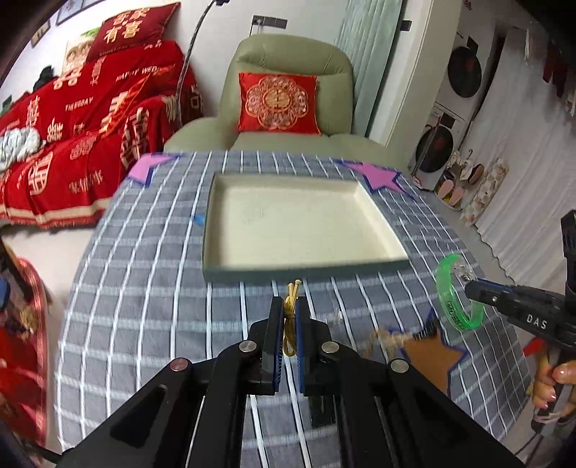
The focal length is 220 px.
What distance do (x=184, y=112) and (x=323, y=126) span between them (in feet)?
2.70

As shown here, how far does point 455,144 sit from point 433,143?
1.252ft

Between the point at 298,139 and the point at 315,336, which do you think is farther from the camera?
the point at 298,139

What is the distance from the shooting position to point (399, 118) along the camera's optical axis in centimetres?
104.3

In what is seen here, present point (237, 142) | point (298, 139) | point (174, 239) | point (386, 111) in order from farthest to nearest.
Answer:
1. point (386, 111)
2. point (298, 139)
3. point (237, 142)
4. point (174, 239)

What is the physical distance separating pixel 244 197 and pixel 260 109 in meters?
0.78

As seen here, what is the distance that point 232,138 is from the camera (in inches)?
32.58

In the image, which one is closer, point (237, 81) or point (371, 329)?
point (371, 329)

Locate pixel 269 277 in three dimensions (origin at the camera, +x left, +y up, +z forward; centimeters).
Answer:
(2.5, -3.7, 26.0)

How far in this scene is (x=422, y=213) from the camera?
47.7cm

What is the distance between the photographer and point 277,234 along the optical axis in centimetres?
32.5

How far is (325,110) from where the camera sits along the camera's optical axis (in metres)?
1.06

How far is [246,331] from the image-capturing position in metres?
0.22

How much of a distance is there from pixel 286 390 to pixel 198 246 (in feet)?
0.69

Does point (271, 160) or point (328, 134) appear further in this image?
point (328, 134)

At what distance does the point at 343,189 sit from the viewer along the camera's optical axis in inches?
17.31

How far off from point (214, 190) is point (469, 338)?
19.31 inches

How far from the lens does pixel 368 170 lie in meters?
0.57

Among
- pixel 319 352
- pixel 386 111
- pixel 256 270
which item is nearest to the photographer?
pixel 319 352

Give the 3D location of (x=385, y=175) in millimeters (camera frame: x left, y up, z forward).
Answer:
(-276, 206, 581)

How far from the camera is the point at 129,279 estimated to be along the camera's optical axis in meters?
0.23

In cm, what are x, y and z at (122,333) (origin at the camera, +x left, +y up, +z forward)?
(18.6, -9.7, 18.0)

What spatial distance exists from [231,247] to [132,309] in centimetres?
15.5

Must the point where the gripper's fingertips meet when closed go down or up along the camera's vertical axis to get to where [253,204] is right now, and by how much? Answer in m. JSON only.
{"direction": "up", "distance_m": 0.105}

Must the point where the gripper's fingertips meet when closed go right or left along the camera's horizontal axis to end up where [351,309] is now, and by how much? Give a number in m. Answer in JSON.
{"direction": "right", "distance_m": 0.076}

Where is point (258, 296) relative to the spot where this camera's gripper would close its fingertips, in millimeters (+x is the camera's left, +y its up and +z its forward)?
(38, -23, 123)

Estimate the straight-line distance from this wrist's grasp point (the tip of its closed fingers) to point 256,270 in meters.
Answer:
0.12
